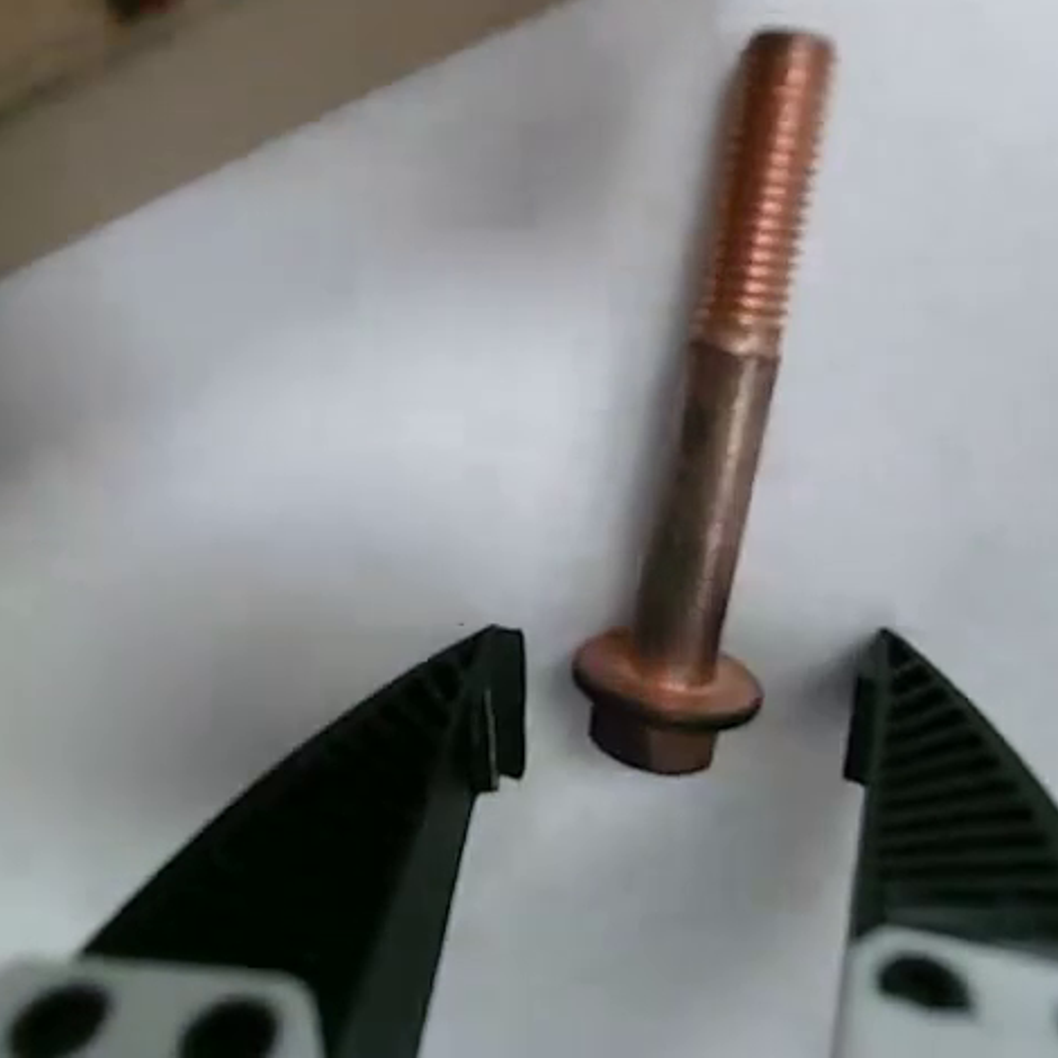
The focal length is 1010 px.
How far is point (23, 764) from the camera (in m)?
0.14
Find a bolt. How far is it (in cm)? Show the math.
Pixel: (734, 408)
Opposite edges: (657, 773), (734, 75)
Span in the image = √((734 − 657)² + (773 − 75)²) = 702 px
Real span ≈ 8.5 cm
Depth = focal length × real span ÷ span in the image = 1010 × 8.5 ÷ 702 = 12.2 cm
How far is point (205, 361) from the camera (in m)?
0.13
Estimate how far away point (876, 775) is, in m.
0.10
